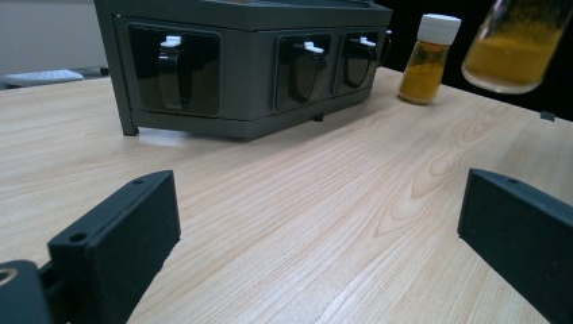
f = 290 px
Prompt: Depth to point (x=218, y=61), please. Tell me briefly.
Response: 29.7 cm.

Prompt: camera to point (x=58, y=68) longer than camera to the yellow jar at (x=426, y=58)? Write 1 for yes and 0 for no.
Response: 1

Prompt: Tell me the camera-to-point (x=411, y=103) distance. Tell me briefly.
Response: It's roughly 55.3 cm from the lens.

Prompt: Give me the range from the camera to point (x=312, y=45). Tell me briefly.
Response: Its depth is about 33.1 cm.

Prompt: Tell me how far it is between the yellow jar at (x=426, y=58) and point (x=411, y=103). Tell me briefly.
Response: They're about 8.5 cm apart.

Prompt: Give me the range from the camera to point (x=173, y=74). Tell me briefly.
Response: Approximately 27.7 cm.

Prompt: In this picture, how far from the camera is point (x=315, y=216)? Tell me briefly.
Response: I'd estimate 24.8 cm.

